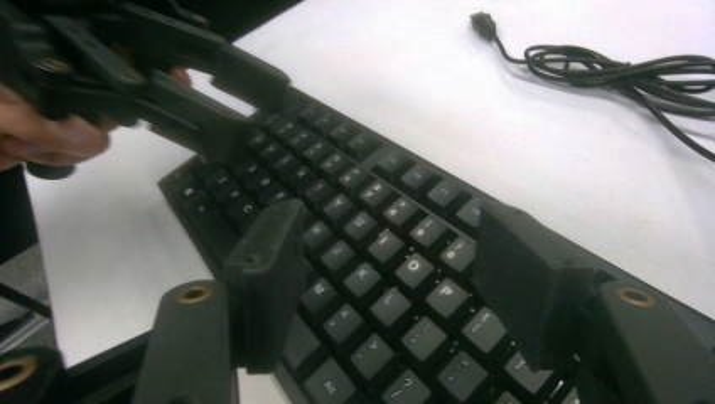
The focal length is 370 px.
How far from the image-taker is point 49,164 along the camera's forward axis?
0.206 meters

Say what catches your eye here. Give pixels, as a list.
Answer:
- coiled black USB cable [616, 68]

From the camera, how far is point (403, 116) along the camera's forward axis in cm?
26.7

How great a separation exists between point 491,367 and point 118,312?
20.9cm

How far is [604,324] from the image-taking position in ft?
0.201

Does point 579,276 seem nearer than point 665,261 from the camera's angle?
Yes

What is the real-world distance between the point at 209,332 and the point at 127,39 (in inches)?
7.37

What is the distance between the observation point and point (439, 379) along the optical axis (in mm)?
132

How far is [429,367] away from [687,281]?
11.5 centimetres

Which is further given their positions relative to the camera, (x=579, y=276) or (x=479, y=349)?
(x=479, y=349)

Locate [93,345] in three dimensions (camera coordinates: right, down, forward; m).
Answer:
(-0.149, 0.082, 0.206)

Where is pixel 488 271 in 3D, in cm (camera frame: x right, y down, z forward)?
(3.4, 1.8, 9.4)

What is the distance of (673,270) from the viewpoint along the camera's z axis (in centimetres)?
15.6

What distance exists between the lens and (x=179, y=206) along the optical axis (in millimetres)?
241

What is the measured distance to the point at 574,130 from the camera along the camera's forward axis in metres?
0.219

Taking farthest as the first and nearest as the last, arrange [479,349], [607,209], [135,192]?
[135,192] → [607,209] → [479,349]

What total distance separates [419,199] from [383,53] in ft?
0.644

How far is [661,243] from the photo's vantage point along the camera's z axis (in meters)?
0.164
